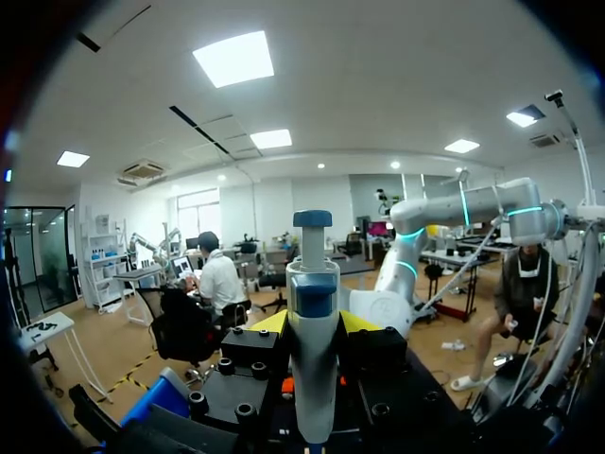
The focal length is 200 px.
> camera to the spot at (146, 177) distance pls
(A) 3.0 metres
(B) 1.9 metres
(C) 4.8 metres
A
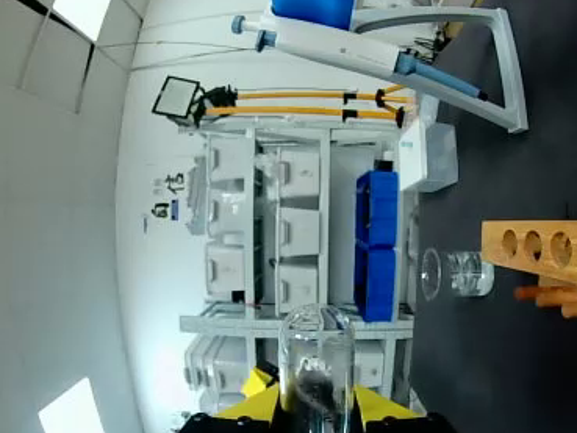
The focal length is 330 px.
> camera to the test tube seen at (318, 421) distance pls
0.1 metres
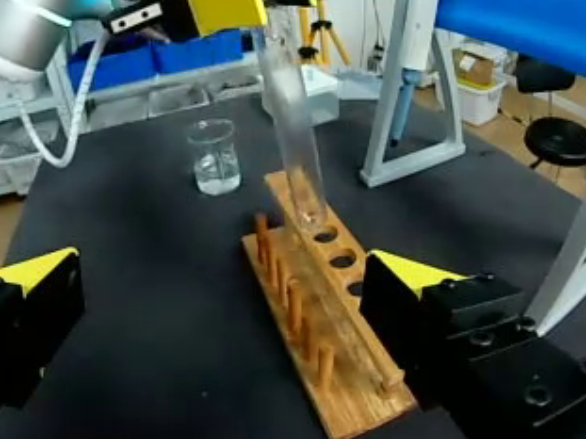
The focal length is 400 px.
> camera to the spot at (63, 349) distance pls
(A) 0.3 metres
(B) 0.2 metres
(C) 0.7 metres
A
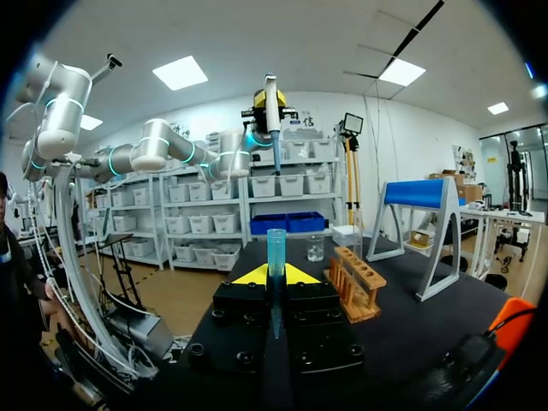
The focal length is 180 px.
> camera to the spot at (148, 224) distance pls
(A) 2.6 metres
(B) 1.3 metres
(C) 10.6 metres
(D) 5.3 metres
A
